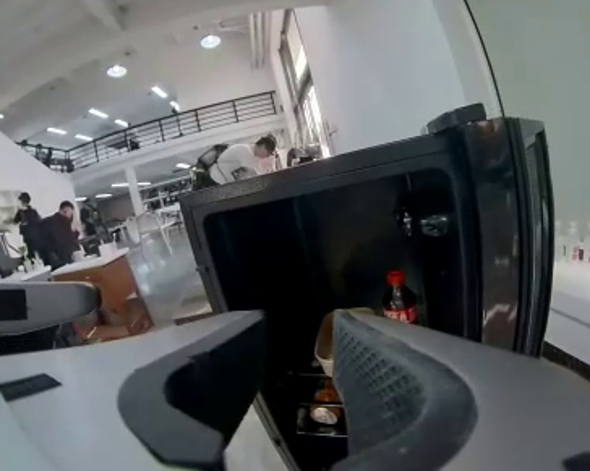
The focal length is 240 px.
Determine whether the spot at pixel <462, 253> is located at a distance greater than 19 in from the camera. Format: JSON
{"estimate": false}
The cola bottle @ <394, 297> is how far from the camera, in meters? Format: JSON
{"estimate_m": 0.444}
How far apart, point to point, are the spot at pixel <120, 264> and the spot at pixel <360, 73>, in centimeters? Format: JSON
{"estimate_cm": 282.0}
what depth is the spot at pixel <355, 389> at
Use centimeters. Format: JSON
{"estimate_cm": 10.4}
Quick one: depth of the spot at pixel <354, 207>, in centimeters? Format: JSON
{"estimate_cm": 59.1}
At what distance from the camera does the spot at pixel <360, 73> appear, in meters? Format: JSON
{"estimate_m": 1.830}
